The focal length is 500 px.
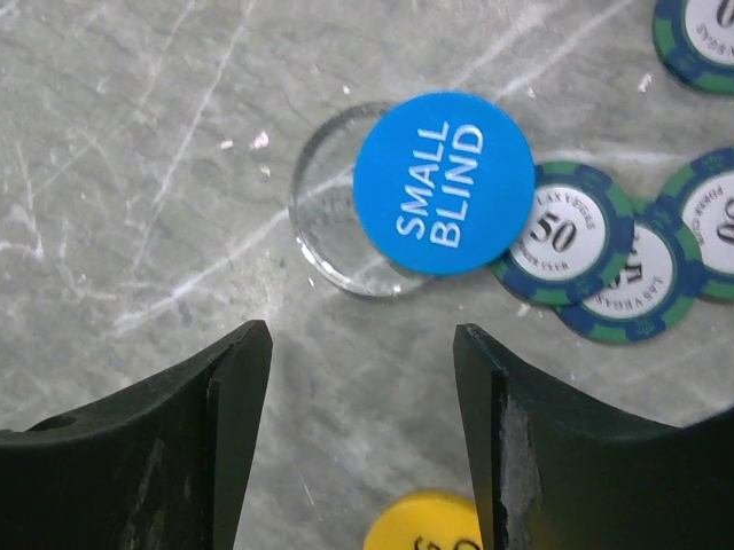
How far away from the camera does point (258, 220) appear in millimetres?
169

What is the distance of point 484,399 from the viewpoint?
0.10 metres

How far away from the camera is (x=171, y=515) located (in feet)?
0.27

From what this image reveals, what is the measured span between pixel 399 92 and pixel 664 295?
9.5 cm

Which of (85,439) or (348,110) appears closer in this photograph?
(85,439)

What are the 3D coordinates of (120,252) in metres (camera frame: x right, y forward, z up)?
(-0.092, 0.187, 0.008)

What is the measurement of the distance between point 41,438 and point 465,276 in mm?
114

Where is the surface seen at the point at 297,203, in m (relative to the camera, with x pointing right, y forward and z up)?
(-0.022, 0.160, 0.023)

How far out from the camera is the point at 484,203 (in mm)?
133

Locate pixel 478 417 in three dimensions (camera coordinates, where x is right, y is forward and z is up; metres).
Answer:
(0.025, 0.112, -0.032)

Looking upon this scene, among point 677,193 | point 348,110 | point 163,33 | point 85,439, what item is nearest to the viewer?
point 85,439

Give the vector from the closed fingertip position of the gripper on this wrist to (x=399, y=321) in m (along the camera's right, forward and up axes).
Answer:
(0.012, 0.009, 0.003)

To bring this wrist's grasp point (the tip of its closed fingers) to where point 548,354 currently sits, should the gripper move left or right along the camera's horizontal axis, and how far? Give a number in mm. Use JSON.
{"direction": "right", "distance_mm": 55}

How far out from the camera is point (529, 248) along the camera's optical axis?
14.0cm

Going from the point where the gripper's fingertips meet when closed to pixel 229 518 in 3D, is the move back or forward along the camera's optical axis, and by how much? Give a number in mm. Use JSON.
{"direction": "back", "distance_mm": 36}

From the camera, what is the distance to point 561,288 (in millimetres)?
137

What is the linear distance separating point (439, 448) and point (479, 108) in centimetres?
10.3

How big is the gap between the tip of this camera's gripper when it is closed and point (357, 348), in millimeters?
15

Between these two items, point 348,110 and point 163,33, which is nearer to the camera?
point 348,110

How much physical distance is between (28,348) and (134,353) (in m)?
0.05

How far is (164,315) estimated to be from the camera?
0.18 meters

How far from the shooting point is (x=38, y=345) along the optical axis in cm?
20.3

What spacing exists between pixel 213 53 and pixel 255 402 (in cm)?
11.7

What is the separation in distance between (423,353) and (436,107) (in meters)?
0.07

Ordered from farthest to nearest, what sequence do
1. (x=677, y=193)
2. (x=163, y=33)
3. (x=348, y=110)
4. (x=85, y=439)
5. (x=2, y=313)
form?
(x=2, y=313), (x=163, y=33), (x=348, y=110), (x=677, y=193), (x=85, y=439)

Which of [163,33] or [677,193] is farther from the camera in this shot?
[163,33]

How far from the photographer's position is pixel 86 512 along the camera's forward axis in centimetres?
6.0
